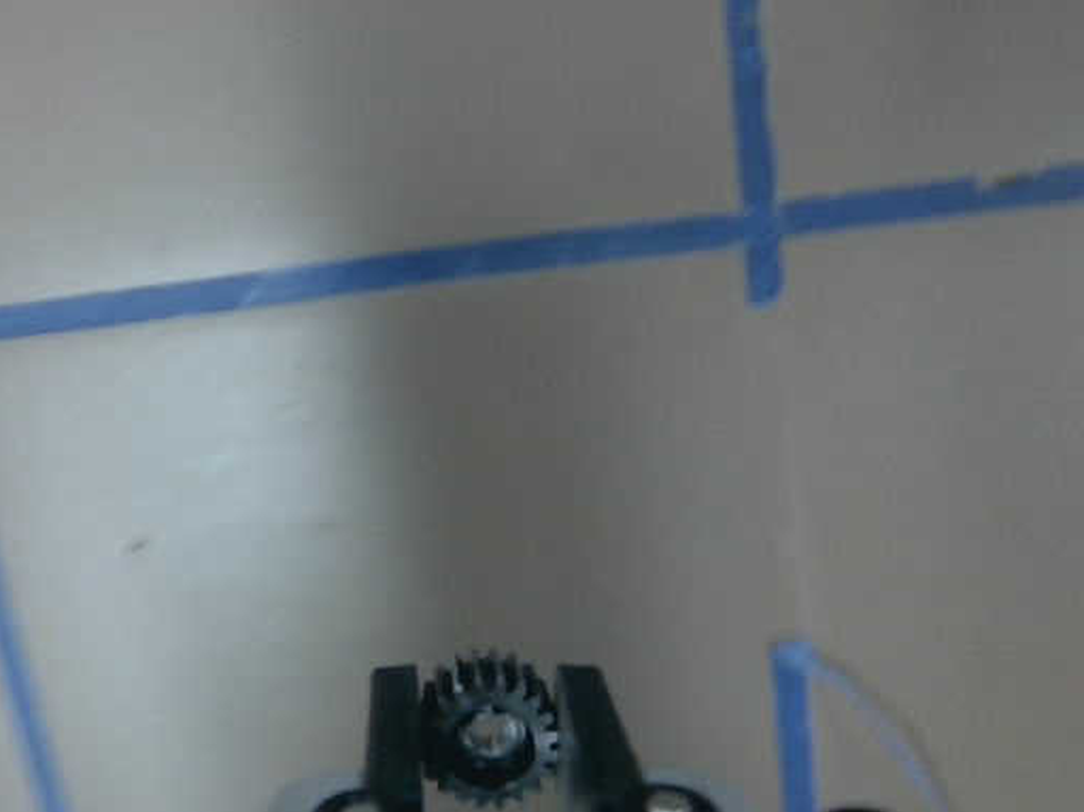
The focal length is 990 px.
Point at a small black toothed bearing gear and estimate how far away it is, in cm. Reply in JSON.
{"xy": [492, 740], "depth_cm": 13.7}
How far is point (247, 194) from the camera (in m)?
0.273
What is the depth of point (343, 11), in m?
0.259
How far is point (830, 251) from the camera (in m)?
0.263
